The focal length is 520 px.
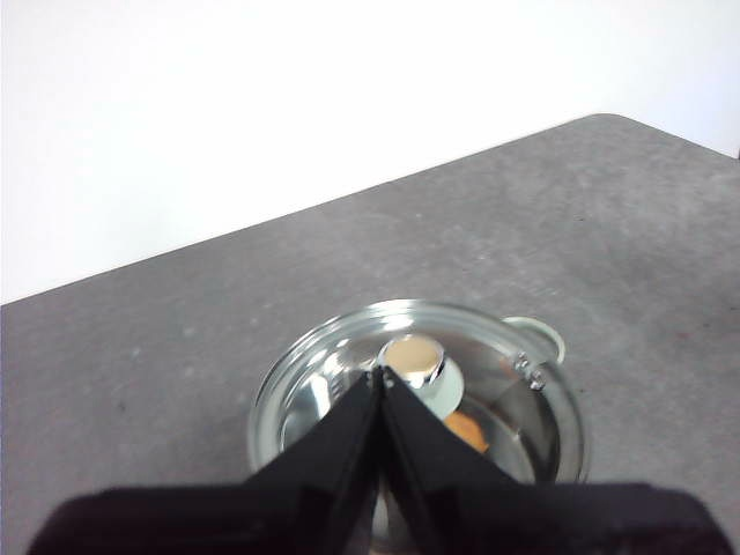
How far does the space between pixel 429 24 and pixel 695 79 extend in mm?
755

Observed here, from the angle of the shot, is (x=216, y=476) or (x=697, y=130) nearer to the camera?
(x=216, y=476)

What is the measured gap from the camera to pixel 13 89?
589 millimetres

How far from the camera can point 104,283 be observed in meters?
0.75

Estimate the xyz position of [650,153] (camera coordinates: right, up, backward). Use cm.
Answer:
(49.2, 22.7, -95.6)

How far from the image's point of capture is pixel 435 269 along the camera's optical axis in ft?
2.40

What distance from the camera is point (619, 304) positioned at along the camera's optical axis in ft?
2.16

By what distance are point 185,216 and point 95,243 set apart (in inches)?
4.93

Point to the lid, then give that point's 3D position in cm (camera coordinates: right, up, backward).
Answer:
(446, 392), at (4.6, -7.7, -35.2)

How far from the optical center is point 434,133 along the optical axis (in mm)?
927

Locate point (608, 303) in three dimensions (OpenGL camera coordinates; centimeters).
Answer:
(28.8, -3.2, -66.1)

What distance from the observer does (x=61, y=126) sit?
2.082ft

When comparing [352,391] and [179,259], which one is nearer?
[352,391]

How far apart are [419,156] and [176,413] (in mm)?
594

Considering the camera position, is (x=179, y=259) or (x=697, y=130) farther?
(x=697, y=130)

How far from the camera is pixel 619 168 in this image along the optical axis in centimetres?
92.1

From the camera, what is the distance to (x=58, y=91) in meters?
0.61

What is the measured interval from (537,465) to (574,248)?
0.41 metres
